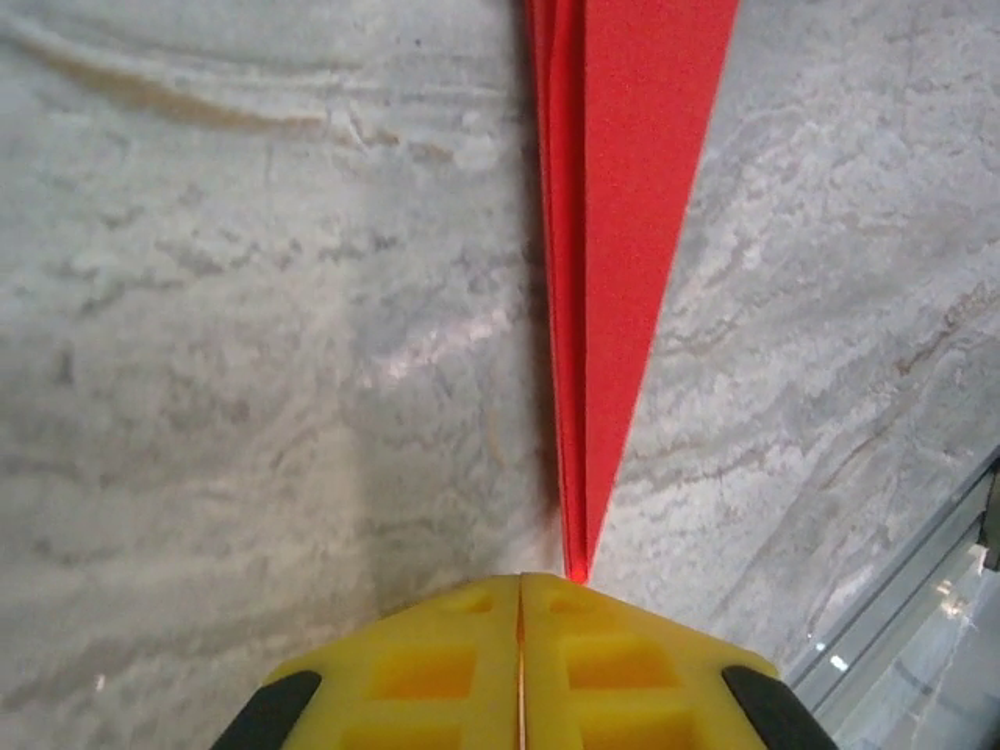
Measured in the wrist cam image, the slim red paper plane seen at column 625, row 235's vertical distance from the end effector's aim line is 5.3 cm up.
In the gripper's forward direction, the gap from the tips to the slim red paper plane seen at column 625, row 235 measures 1.4 cm.
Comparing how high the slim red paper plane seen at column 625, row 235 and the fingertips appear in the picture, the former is higher.
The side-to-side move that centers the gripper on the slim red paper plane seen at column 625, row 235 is 1.4 cm right.
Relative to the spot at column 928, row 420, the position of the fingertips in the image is lower.
